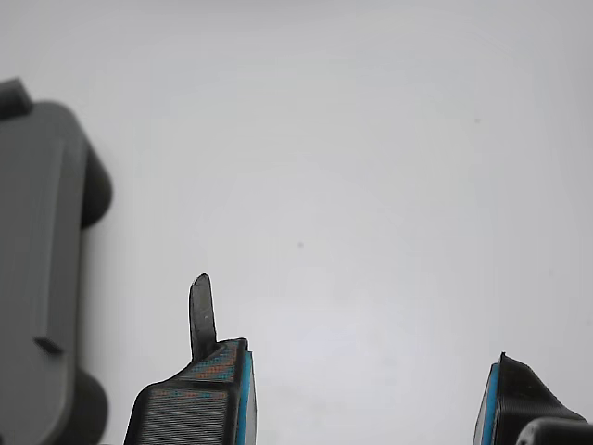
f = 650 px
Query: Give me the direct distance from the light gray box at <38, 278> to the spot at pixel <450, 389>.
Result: 18.3 centimeters
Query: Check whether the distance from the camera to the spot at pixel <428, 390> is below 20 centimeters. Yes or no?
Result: no
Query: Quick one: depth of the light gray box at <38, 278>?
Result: 23.1 centimeters
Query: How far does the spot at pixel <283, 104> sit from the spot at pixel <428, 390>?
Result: 17.0 centimeters
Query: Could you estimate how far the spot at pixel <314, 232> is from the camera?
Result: 31.0 centimeters
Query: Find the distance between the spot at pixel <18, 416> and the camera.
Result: 22.6 centimeters
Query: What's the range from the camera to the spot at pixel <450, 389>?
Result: 27.4 centimeters
